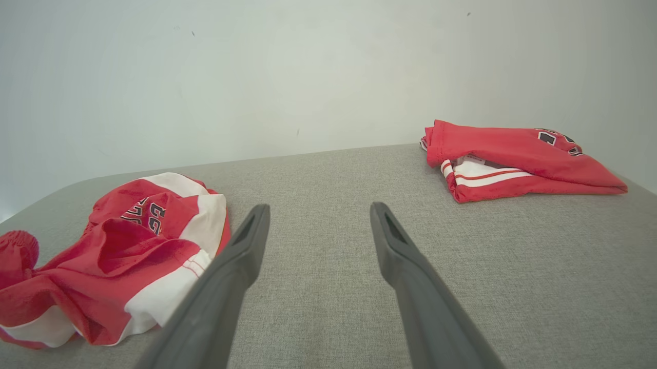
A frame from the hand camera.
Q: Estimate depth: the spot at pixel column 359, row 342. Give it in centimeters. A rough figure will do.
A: I'd say 17 cm.
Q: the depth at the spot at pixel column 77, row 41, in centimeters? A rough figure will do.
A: I'd say 55 cm.
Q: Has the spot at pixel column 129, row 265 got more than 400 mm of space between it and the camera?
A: no
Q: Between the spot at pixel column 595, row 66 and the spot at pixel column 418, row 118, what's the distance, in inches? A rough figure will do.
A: About 15 in.
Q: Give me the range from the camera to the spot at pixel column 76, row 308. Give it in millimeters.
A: Maybe 184 mm.
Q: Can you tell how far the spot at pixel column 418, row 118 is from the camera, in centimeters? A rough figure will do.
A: I'd estimate 59 cm.
